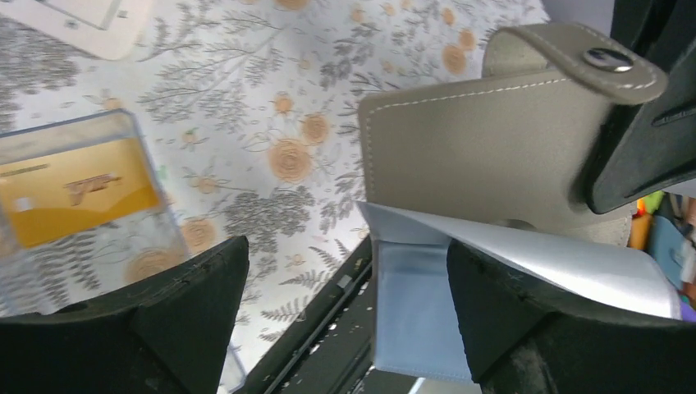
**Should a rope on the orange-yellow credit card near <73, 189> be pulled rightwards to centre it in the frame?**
yes

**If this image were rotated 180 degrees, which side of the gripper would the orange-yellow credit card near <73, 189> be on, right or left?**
right

